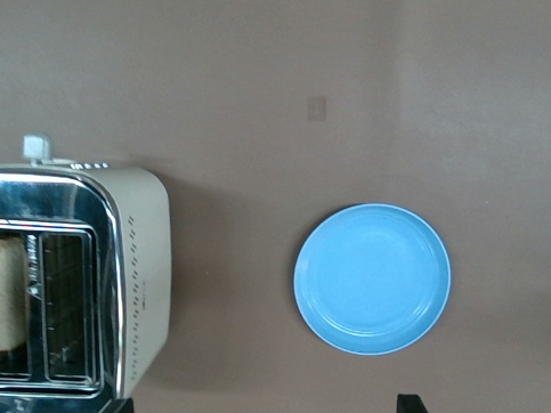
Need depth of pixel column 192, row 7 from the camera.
53.7 cm.
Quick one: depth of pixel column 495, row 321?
57.1 cm.
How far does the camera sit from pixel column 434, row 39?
53.2 cm.
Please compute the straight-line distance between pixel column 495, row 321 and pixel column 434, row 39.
37.1 cm.
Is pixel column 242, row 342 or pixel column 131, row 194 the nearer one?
Pixel column 131, row 194.
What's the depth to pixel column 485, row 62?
53.3 cm.
